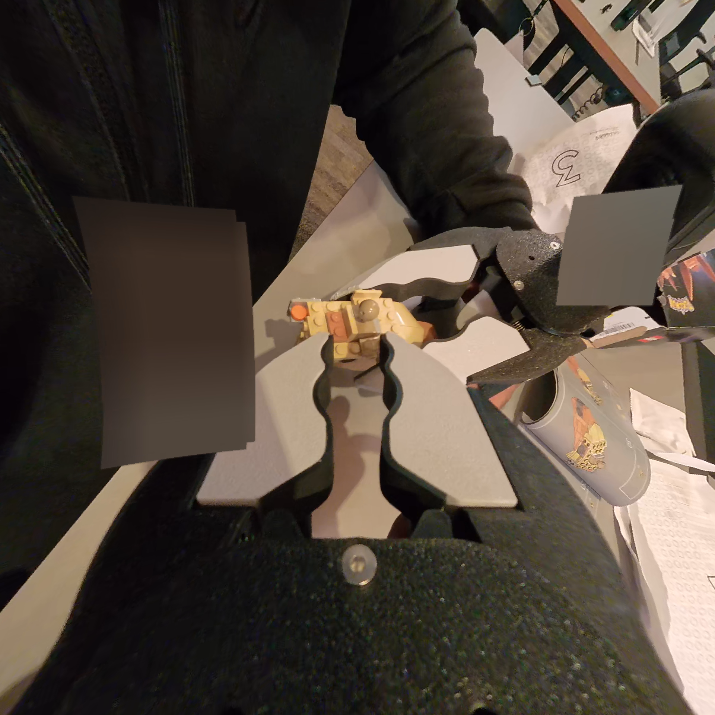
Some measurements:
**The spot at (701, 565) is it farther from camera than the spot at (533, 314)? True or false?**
true

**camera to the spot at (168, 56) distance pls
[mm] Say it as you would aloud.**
one hundred sixteen millimetres

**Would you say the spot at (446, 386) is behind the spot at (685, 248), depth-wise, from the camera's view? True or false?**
false

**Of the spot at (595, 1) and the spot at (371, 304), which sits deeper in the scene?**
the spot at (595, 1)

